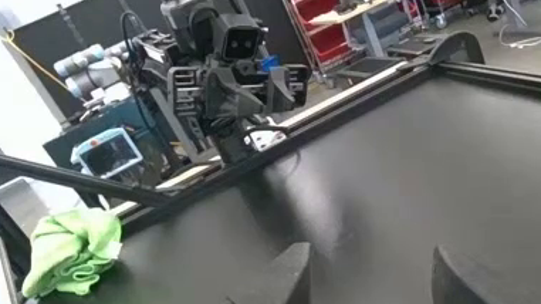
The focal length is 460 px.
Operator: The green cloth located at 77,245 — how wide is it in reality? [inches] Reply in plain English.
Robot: The green cloth located at 77,245 is roughly 4.4 inches across.
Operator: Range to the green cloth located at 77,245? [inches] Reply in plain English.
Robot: Seen from the camera, the green cloth located at 77,245 lies at a depth of 24.1 inches.
